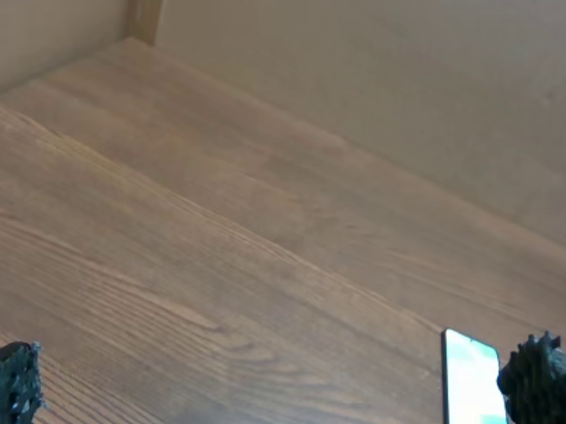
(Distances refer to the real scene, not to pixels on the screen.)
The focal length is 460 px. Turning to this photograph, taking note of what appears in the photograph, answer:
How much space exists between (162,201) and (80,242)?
0.13m

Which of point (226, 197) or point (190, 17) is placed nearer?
point (226, 197)

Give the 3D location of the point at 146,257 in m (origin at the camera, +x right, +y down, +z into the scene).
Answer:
(-0.162, 0.054, 0.533)

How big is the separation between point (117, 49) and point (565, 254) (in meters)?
0.94

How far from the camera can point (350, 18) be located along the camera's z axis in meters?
0.80

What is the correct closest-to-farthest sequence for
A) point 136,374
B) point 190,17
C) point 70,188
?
point 136,374
point 70,188
point 190,17

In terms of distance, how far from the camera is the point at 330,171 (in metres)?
0.81

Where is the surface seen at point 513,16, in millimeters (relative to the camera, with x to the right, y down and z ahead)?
(363, -310, 732)

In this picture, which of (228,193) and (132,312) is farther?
(228,193)

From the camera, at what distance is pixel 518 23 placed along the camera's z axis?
735 mm

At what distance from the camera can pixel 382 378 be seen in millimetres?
527

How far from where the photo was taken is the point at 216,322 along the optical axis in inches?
19.80

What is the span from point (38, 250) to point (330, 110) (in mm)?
596

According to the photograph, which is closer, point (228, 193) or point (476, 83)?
point (228, 193)

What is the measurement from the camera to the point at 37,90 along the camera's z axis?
0.69 meters

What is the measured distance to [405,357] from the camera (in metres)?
0.56

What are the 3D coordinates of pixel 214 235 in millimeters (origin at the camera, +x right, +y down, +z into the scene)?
(-91, 30, 599)

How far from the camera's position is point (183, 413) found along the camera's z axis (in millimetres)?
419

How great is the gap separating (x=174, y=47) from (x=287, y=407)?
737 mm

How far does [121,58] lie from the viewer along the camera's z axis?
2.780 ft

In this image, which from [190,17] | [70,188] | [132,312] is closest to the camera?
[132,312]

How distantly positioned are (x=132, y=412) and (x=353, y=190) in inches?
20.15

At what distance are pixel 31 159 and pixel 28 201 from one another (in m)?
0.08
